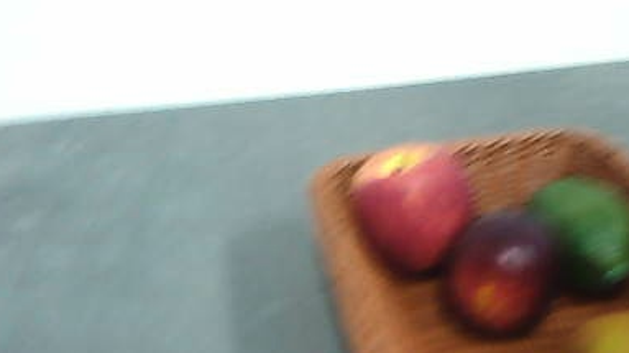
The real width of the dark red fruit at (505, 273) is roughly 2.1 inches.
The red apple at (413, 206) appears at a camera distance of 15.8 inches.
Seen from the camera, the small green fruit at (588, 230) lies at a depth of 15.3 inches.
Along the camera's viewing axis, the dark red fruit at (505, 273) is 14.1 inches out.
